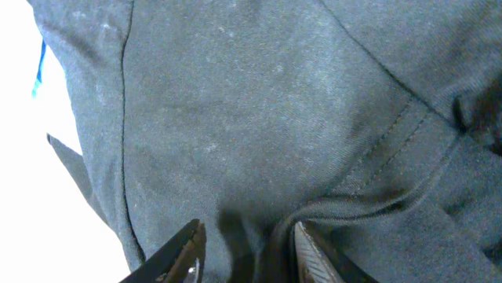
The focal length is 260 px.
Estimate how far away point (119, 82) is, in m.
0.140
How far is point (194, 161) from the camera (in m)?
0.118
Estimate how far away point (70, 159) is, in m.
0.182
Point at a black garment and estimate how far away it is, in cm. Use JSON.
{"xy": [263, 111], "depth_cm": 10.7}
